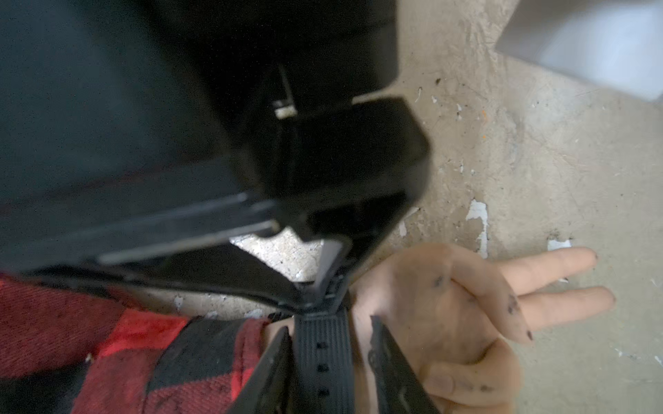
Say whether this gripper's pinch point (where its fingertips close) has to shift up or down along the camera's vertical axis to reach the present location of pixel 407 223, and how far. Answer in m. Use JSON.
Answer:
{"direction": "up", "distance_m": 0.040}

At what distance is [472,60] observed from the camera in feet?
0.583

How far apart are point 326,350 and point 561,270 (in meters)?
0.140

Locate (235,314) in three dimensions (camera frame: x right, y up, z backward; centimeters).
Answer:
(-5.8, -6.2, -14.3)

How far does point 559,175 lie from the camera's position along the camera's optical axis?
0.182m

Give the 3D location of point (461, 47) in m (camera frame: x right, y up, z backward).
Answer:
(0.100, 0.113, -0.177)

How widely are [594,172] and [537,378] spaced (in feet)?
0.512

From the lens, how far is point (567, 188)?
182 mm

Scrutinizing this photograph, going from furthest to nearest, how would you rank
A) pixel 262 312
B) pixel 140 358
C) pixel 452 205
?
pixel 452 205 > pixel 262 312 > pixel 140 358

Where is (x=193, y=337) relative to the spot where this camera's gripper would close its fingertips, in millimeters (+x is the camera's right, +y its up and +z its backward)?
(-64, -6, -13)

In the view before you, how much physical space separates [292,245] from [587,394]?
24.2 cm

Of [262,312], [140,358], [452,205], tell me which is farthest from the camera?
[452,205]

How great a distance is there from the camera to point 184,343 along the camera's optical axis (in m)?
0.106

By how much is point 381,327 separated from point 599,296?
0.149m

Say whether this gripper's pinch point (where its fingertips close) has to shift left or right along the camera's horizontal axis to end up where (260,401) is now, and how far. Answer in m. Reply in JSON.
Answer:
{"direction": "left", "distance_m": 0.019}

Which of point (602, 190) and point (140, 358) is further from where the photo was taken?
point (602, 190)

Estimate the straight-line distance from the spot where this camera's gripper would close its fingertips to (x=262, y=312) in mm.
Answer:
67

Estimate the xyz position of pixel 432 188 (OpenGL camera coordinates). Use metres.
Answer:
(0.074, 0.012, -0.166)

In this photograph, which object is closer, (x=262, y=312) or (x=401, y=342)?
(x=401, y=342)

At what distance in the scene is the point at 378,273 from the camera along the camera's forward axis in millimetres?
113

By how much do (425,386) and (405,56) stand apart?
0.620 ft

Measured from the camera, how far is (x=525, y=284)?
12.6 cm

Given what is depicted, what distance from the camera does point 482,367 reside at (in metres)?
0.104

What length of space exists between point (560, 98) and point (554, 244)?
0.109m

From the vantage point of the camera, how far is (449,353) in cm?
11.0

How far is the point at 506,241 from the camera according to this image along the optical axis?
171 mm

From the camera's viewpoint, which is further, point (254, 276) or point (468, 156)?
point (468, 156)
